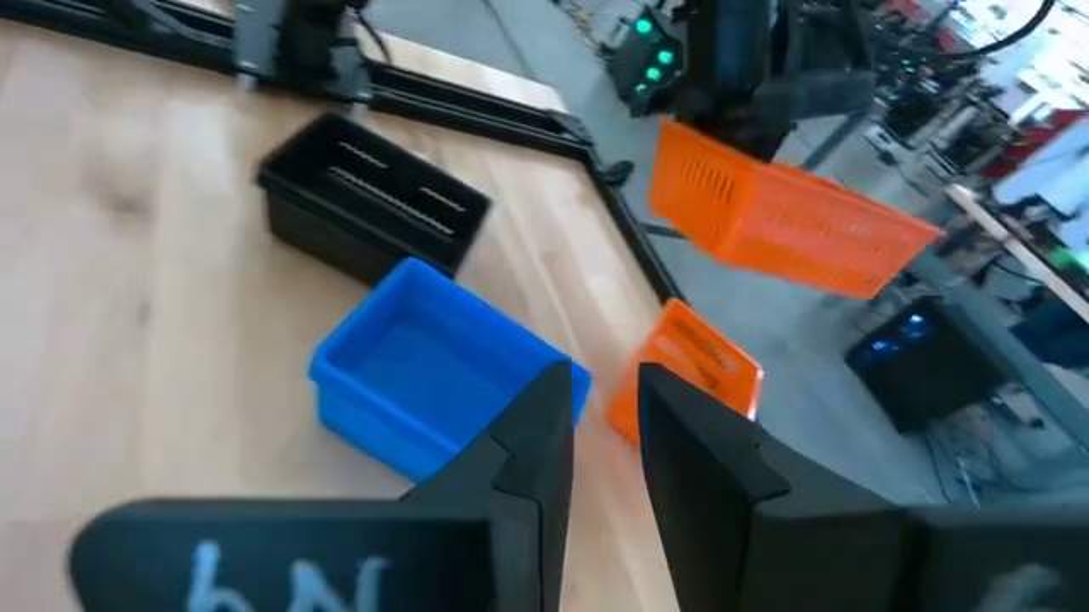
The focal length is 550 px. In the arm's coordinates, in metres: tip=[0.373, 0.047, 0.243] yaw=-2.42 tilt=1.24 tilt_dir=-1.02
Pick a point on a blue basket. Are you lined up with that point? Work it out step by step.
Blue basket: at (433, 383)
Going straight down, the gripper lands: below the picture
Error right in the picture: about 0.016 m
Error up in the picture: about 0.189 m
Picture right, in the arm's axes = (cos(yaw), sin(yaw)) = (cos(-2.42), sin(-2.42)) = (-0.751, -0.661)
Picture up, in the arm's axes = (-sin(yaw), cos(yaw)) = (0.661, -0.751)
Move = error right * picture right + error up * picture up = 0.016 * (-0.751, -0.661) + 0.189 * (0.661, -0.751) = (0.113, -0.153) m
Target = tip + move = (0.373, 0.047) + (0.113, -0.153) = (0.486, -0.106) m
Distance to move = sqrt(0.113^2 + (-0.153)^2) = 0.190 m
Lined up (within 0.02 m)? 0.190 >= 0.02, so no
